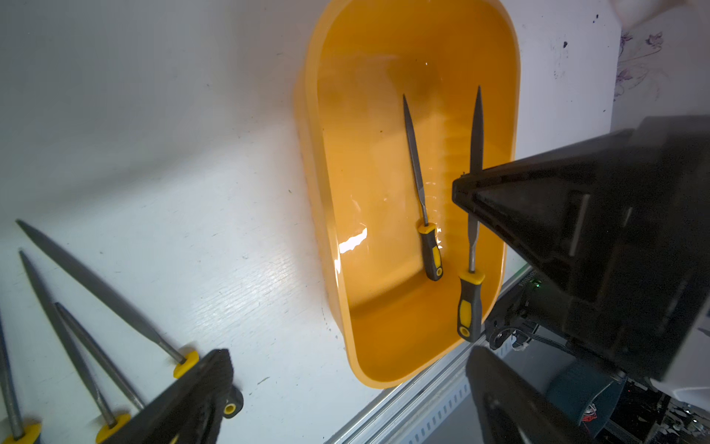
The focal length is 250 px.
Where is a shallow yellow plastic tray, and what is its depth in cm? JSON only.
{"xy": [425, 50], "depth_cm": 20.2}
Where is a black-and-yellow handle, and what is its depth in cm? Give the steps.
Location: (427, 230)
Edges: (426, 225), (436, 280)
Apparent span = sqrt((436 - 426)**2 + (280 - 225)**2) = 56 px
Actual span ~ 5.8 cm
Depth = focal length * actual span / apparent span = 250 * 5.8 / 56 = 25.9 cm
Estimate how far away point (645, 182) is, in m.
0.079
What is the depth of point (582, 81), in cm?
34.6
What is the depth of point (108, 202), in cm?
13.8
